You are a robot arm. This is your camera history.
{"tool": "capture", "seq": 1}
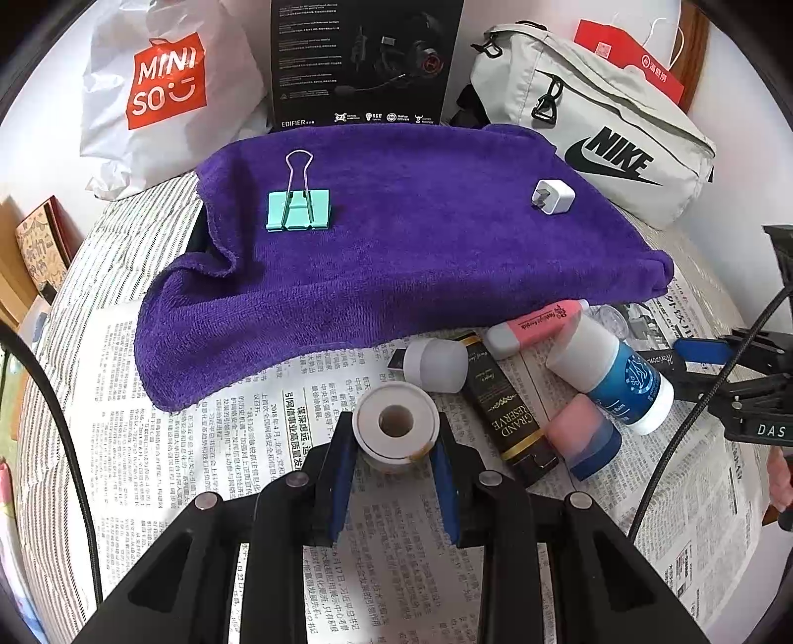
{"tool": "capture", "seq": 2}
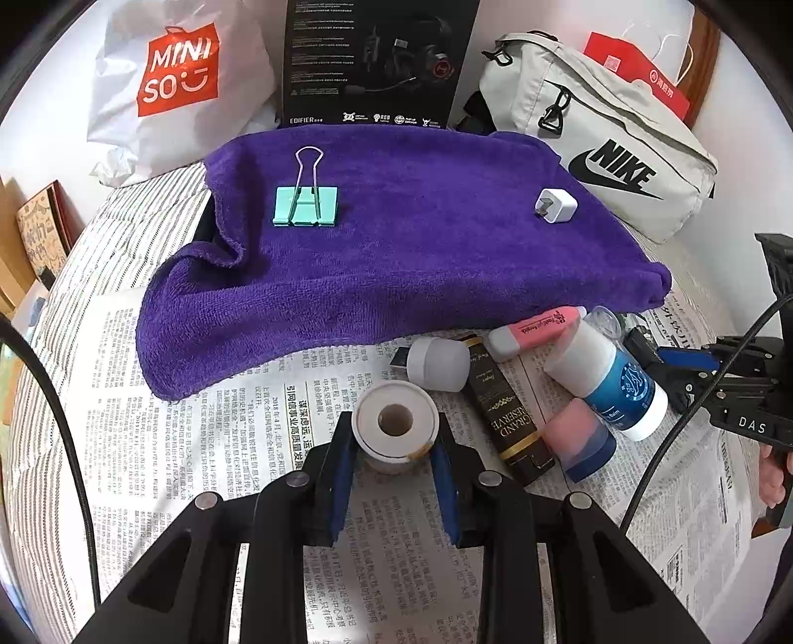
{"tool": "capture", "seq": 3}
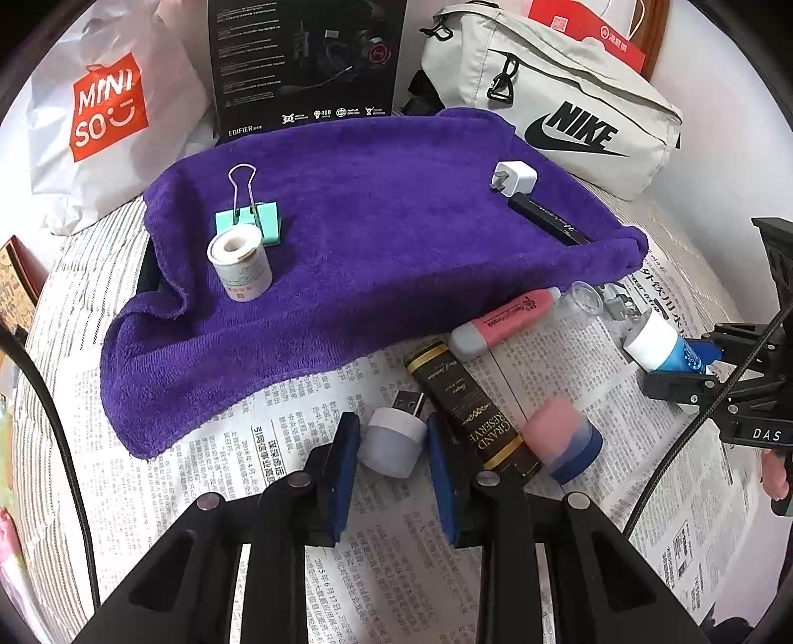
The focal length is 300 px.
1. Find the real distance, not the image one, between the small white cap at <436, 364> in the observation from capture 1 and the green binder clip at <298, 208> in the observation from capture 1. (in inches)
5.3in.
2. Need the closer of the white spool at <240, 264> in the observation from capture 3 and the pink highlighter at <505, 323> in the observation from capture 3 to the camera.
The white spool.
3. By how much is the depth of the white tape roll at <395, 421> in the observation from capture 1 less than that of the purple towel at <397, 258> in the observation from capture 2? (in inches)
2.7in.
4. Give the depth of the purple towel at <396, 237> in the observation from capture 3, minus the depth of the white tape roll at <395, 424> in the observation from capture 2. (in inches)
2.9in.
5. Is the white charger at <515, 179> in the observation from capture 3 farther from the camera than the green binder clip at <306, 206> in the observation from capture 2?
Yes.
